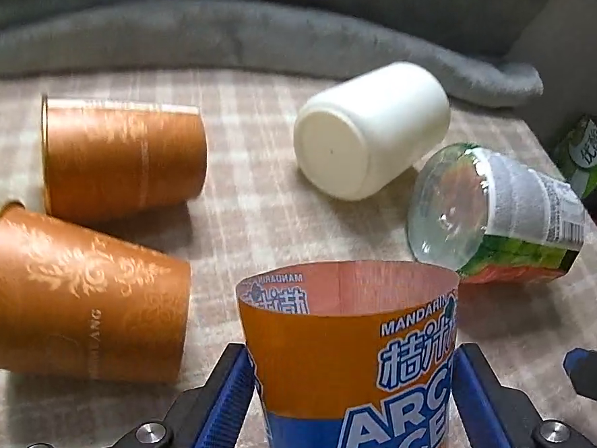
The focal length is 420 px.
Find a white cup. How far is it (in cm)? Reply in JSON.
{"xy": [368, 131], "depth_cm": 22.6}
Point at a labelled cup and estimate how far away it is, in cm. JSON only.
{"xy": [496, 221], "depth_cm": 21.0}
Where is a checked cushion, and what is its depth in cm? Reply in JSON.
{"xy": [261, 215], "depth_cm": 24.5}
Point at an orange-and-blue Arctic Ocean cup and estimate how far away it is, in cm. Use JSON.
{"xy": [362, 417], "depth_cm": 9.0}
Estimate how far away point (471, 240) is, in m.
0.221
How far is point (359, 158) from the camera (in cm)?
23.2
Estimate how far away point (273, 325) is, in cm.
9.5
